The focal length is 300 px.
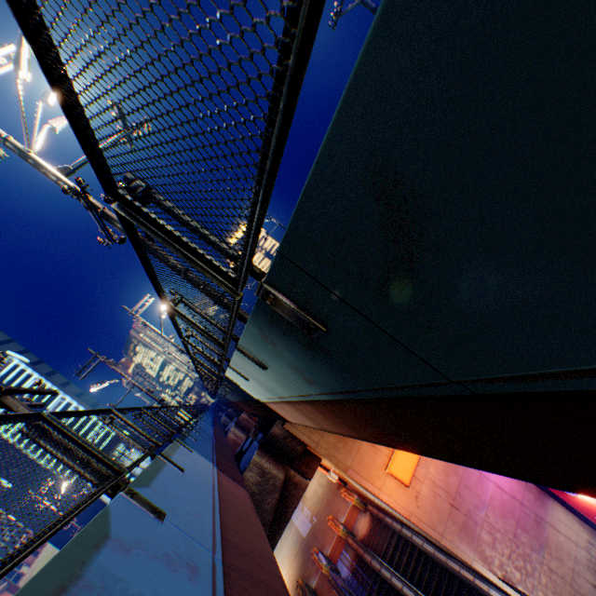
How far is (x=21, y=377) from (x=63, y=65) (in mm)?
97999

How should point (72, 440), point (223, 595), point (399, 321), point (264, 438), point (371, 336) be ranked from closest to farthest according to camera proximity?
point (399, 321), point (371, 336), point (223, 595), point (72, 440), point (264, 438)

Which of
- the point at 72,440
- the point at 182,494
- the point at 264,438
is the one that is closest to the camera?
the point at 72,440

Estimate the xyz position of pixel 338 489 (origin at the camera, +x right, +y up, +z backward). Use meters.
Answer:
(3.05, -14.42, -22.45)

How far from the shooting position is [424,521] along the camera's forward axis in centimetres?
1153

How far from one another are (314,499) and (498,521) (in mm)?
15967

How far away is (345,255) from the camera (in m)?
1.38

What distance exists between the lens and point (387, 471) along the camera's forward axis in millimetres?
11695

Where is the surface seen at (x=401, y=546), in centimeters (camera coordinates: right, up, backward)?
(527, -1260, -1512)

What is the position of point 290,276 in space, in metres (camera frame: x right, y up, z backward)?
(-0.05, 0.13, -1.84)

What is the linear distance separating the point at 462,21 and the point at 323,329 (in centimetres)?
171

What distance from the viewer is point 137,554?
246cm

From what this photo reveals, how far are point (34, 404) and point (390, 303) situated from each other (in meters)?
7.53

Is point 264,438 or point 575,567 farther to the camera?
point 575,567

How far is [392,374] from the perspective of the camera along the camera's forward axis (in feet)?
6.90

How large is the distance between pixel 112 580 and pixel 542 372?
2.90 m

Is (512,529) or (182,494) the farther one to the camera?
(512,529)

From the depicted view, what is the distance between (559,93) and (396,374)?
1.75m

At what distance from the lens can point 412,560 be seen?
1452 cm

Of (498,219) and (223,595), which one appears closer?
(498,219)

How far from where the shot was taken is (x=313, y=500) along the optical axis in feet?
80.8

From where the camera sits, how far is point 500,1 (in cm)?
55

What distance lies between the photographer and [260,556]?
4418mm
